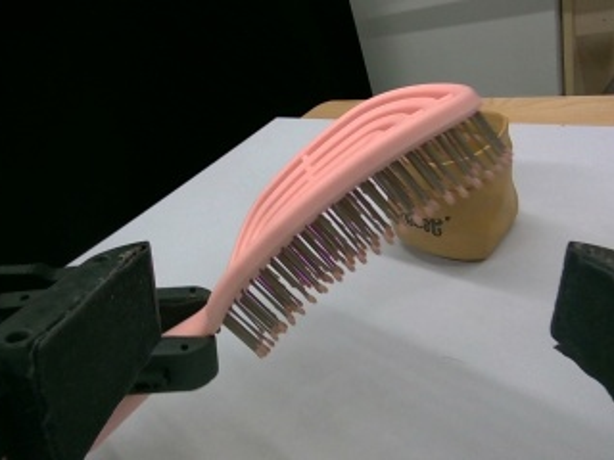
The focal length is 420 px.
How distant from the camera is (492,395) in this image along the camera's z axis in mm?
197

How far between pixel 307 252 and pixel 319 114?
547 mm

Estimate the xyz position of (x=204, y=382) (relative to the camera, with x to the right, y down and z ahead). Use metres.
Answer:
(-0.040, 0.060, 0.165)

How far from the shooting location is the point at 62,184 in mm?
1111

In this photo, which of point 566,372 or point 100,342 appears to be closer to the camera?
point 100,342

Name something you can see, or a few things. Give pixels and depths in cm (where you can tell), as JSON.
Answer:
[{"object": "bristles", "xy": [361, 225], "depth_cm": 13.4}, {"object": "brush", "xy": [361, 183]}, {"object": "pot", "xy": [471, 215], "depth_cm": 24.4}]

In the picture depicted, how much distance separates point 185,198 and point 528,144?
15.10 inches

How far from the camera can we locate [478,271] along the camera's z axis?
260 millimetres

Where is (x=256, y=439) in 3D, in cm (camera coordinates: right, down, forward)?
(-2.7, 11.3, 22.5)

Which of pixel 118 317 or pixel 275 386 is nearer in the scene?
pixel 118 317

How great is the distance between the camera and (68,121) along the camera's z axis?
109.0cm

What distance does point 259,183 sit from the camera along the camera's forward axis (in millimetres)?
478

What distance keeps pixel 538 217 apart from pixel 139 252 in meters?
0.270

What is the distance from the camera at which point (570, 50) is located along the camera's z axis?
3.959 ft

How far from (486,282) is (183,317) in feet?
0.579

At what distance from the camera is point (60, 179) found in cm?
110.6

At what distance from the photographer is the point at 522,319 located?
0.222 meters

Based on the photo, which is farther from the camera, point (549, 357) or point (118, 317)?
point (549, 357)
